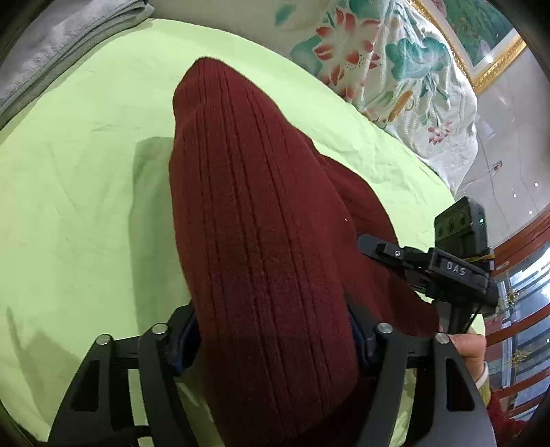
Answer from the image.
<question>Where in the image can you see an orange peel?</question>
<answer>not in this picture</answer>
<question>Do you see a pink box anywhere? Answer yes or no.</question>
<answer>no</answer>
